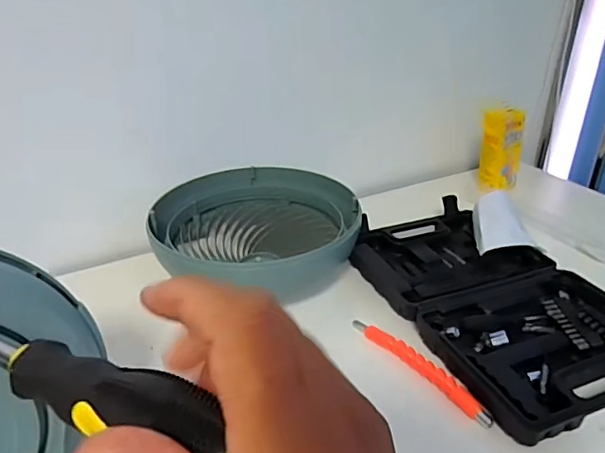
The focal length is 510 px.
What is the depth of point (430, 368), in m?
0.486
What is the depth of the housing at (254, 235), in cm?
64.8
